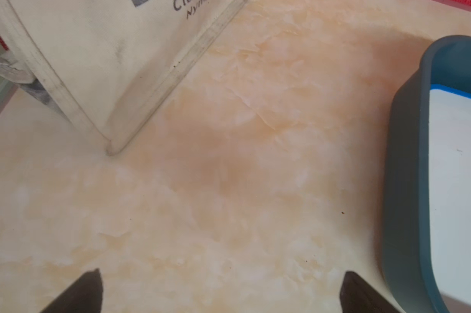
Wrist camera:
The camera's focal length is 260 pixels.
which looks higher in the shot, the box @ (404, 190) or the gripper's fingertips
the box @ (404, 190)
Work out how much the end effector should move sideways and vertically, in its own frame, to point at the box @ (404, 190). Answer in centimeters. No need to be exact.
14 centimeters right / 4 centimeters down
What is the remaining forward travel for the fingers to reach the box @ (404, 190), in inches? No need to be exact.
4 inches
